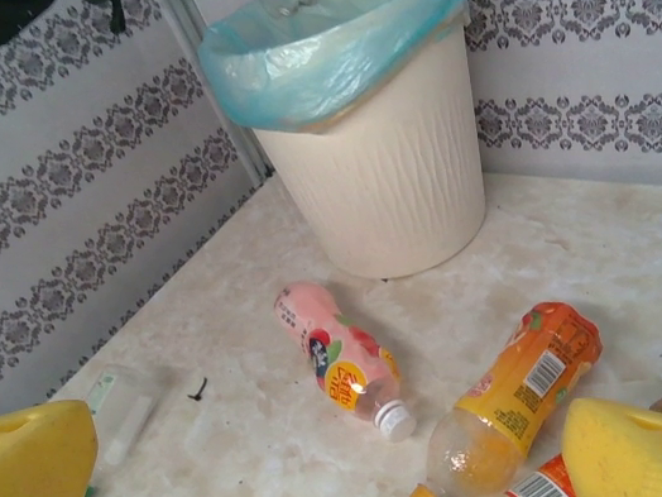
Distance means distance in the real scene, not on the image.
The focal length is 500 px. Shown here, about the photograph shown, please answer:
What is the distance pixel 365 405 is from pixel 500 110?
0.401 meters

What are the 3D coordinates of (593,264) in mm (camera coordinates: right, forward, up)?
(267, 506, -17)

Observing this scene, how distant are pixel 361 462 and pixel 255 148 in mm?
629

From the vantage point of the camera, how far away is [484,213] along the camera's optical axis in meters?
0.608

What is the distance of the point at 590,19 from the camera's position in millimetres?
491

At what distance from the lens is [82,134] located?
0.697 metres

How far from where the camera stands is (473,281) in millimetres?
547

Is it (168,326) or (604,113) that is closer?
(604,113)

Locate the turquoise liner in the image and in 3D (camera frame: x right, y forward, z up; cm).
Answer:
(339, 29), at (0.6, 38.8, 17.3)

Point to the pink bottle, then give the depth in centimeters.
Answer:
(339, 358), 45.0 centimeters

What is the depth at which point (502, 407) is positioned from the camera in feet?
1.208

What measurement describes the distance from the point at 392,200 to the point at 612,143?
27.5 centimetres

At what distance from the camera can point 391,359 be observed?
0.457 meters

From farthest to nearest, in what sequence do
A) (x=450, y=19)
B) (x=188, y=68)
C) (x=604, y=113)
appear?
(x=188, y=68) > (x=604, y=113) > (x=450, y=19)

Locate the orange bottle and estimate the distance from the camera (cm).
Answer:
[516,396], 37.3 cm

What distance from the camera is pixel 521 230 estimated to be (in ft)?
1.896

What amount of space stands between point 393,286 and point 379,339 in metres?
0.077

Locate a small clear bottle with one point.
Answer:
(118, 415)

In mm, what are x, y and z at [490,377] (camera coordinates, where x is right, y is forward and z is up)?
(125, 390, -100)

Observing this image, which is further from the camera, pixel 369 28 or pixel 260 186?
pixel 260 186

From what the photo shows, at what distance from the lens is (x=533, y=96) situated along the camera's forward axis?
0.580 metres
